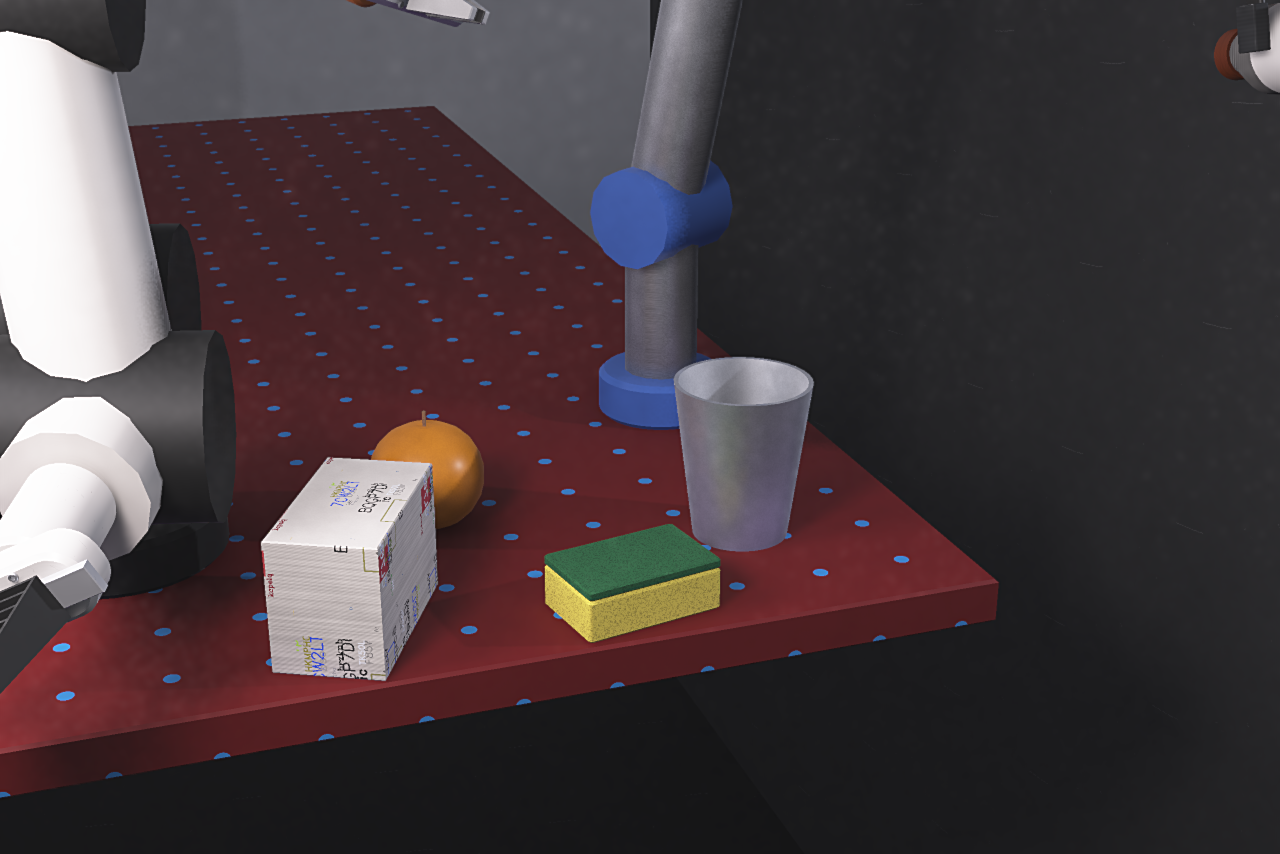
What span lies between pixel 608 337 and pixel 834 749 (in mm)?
886

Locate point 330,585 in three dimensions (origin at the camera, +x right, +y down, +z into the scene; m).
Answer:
(-0.169, 0.087, 0.940)

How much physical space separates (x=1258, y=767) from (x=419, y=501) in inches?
29.86

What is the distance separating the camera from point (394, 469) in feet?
3.369

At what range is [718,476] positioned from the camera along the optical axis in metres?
1.088

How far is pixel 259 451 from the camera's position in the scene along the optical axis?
126.4 cm

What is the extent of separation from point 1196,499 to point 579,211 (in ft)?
10.286

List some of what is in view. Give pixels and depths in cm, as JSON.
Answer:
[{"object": "box", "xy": [350, 568], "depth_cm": 93.4}, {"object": "sponge", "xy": [632, 582], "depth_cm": 99.8}]

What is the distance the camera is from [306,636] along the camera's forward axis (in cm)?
95.4

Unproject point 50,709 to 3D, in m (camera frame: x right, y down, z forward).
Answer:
(-0.319, 0.153, 0.931)

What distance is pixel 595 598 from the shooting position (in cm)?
98.7

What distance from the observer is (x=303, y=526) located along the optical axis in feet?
3.127

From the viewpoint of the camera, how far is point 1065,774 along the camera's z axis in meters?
1.659

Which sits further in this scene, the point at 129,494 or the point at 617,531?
the point at 617,531

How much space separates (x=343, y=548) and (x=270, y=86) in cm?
349.7

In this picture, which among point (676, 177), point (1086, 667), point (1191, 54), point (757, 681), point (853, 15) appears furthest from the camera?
point (757, 681)

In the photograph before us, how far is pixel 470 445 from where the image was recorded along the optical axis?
3.693 ft

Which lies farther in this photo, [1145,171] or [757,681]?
[757,681]
